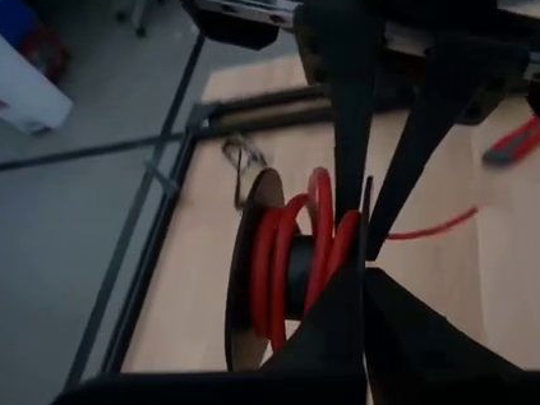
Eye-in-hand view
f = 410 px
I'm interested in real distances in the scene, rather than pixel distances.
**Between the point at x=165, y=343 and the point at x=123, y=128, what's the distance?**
2.08 m

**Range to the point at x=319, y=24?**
0.13 m

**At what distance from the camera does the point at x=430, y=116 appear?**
0.12 m

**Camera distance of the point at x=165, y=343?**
0.58 m

